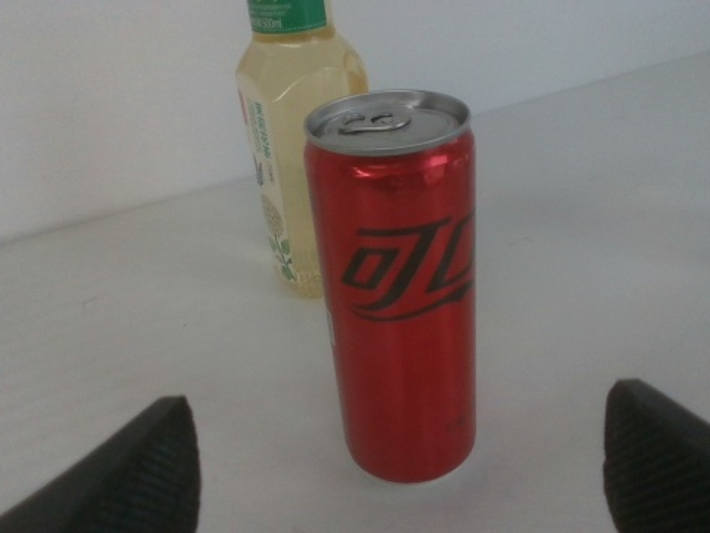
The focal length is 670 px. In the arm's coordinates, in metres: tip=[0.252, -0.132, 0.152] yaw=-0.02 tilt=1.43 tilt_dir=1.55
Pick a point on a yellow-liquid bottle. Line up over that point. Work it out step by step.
Yellow-liquid bottle: at (292, 141)
Spot straight below the gripper: below the image
Offset right in the image ≈ -0.050 m
Offset up in the image ≈ 0.240 m
Image right, in the arm's axes = (cos(yaw), sin(yaw)) = (cos(-0.02), sin(-0.02)) = (1.000, -0.020)
Image up, in the arm's axes = (-sin(yaw), cos(yaw)) = (0.020, 1.000)
Move = offset right × image right + offset up × image up = -0.050 × (1.000, -0.020) + 0.240 × (0.020, 1.000) = (-0.045, 0.241) m
Goal = tip + move = (0.252, -0.132) + (-0.045, 0.241) = (0.207, 0.109) m
Length of the move = √((-0.045)² + 0.241²) = 0.245 m
Lined up before moving (within 0.02 m)? 0.245 ≥ 0.02, so no
